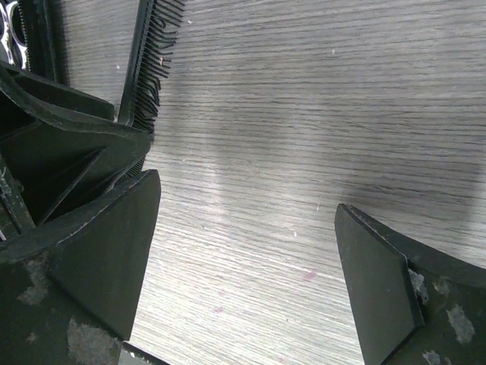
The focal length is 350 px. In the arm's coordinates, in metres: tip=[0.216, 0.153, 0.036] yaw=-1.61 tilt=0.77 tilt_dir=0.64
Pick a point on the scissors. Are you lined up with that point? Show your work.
Scissors: pixel (3, 16)
Where the gripper would land, going straight down: (270, 191)
Error right in the picture: about -0.175 m
Error up in the picture: about 0.085 m
Picture right, in the arm's axes = (cos(yaw), sin(yaw)) = (cos(-1.61), sin(-1.61)) = (-0.039, -0.999)
Picture up, in the arm's axes = (-sin(yaw), cos(yaw)) = (0.999, -0.039)
Move = error right * picture right + error up * picture up = -0.175 * (-0.039, -0.999) + 0.085 * (0.999, -0.039) = (0.092, 0.172) m
Target = tip + move = (0.216, 0.153) + (0.092, 0.172) = (0.308, 0.325) m
Distance to move = sqrt(0.092^2 + 0.172^2) = 0.195 m
Lined up (within 0.02 m)? 0.195 >= 0.02, so no
